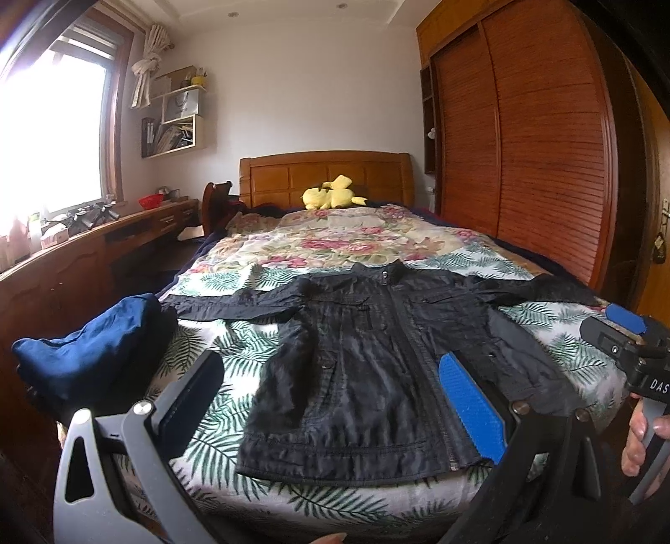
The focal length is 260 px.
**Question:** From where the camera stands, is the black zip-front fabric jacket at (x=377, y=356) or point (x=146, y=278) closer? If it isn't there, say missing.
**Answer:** black zip-front fabric jacket at (x=377, y=356)

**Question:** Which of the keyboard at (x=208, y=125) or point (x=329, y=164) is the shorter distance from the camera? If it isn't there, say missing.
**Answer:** missing

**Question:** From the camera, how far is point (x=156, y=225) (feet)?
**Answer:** 4.7

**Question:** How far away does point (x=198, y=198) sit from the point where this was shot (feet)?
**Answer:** 6.7

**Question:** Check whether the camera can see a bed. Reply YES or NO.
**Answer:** YES

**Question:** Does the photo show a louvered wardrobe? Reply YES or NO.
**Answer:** YES

